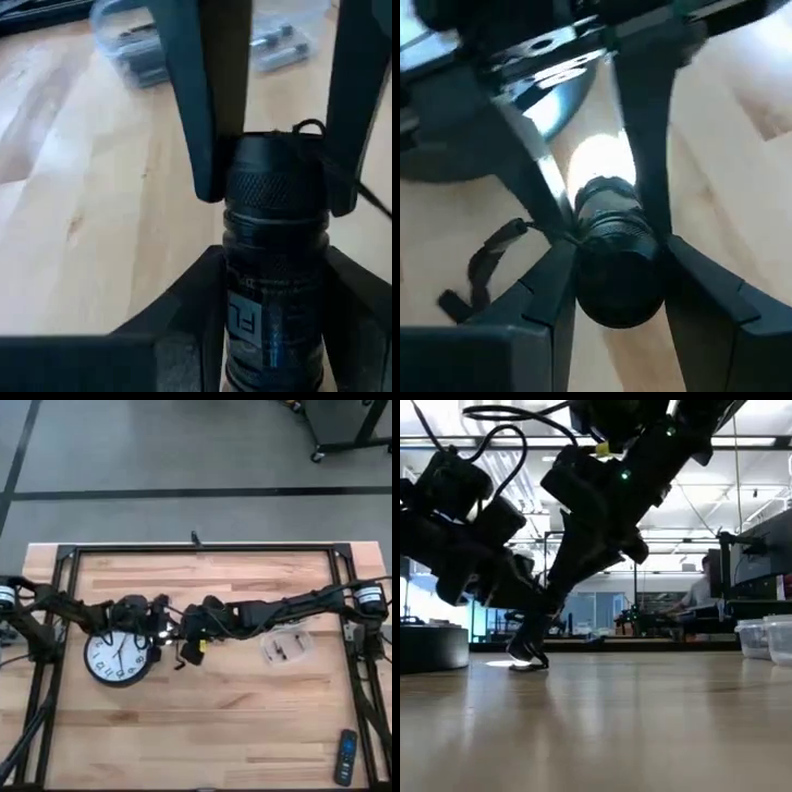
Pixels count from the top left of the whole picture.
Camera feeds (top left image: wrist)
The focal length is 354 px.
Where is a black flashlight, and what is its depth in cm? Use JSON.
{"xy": [274, 245], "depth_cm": 8.2}
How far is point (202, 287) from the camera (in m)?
0.076
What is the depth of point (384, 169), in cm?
21.2
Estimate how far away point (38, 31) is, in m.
0.486
